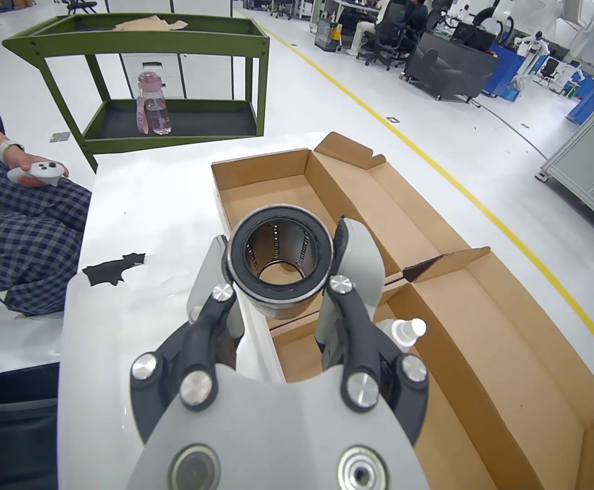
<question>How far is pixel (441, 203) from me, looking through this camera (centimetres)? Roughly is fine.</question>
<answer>About 150 cm.</answer>
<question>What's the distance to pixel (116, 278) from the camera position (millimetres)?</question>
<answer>Somewhere near 262 mm.</answer>
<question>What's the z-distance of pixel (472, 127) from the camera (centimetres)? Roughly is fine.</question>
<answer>Somewhere near 250 cm.</answer>
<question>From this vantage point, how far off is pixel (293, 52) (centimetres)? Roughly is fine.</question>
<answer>331 cm or so.</answer>
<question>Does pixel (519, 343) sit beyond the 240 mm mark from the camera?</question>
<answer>Yep.</answer>
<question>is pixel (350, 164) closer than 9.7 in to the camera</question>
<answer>Nope.</answer>
